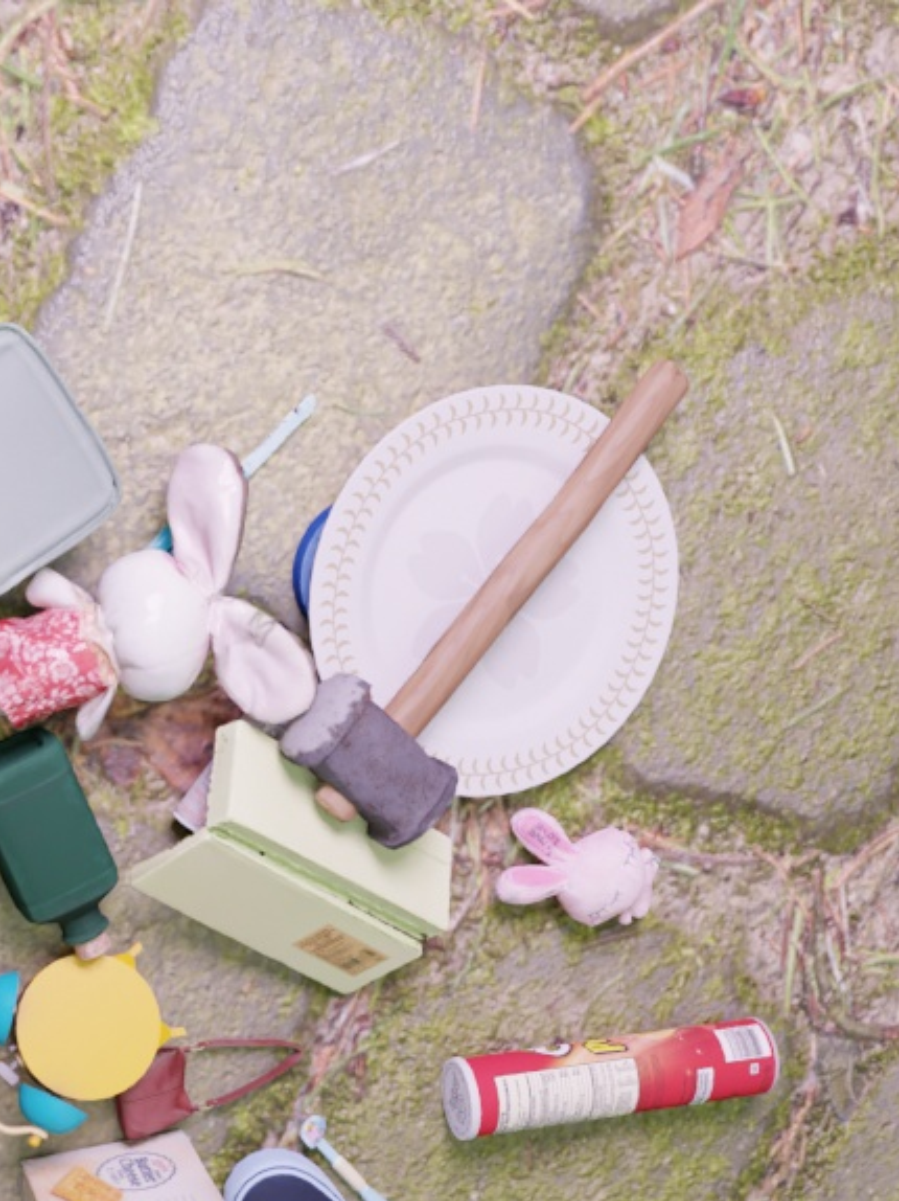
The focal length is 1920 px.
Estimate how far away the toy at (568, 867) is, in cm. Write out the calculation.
Edges: (500, 874), (650, 909)
Actual size parallel to the image plane ~ 9.6 cm
Size in the image = sqrt((650 - 500)**2 + (909 - 874)**2) = 154 px
Depth = focal length * actual size / size in the image = 1920 * 9.6 / 154 = 119.7 cm
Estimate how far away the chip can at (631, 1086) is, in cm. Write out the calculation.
Edges: (442, 1101), (779, 1055)
Actual size parallel to the image plane ~ 21.9 cm
Size in the image = sqrt((779 - 442)**2 + (1101 - 1055)**2) = 340 px
Depth = focal length * actual size / size in the image = 1920 * 21.9 / 340 = 123.7 cm
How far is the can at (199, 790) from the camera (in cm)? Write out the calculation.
Edges: (172, 816), (268, 734)
Actual size parallel to the image plane ~ 7.3 cm
Size in the image = sqrt((268 - 172)**2 + (816 - 734)**2) = 126 px
Depth = focal length * actual size / size in the image = 1920 * 7.3 / 126 = 111.2 cm
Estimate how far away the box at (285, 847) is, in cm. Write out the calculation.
Edges: (205, 792), (444, 930)
Actual size parallel to the image plane ~ 16.1 cm
Size in the image = sqrt((444 - 205)**2 + (930 - 792)**2) = 276 px
Depth = focal length * actual size / size in the image = 1920 * 16.1 / 276 = 112.0 cm
